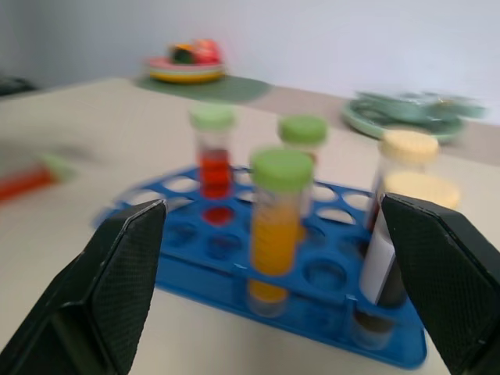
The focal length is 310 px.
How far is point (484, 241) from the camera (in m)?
0.066
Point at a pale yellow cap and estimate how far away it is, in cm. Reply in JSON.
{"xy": [423, 187], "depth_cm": 13.4}
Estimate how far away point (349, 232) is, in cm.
21.8
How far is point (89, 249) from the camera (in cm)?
6.6
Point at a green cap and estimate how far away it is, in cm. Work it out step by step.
Pixel: (280, 169)
Endpoints: (252, 169), (312, 169)
Apparent span = 312 - 252 = 60 px
Actual span ~ 3.1 cm
Distance from the camera = focal length * actual span / apparent span = 310 * 3.1 / 60 = 16.0 cm
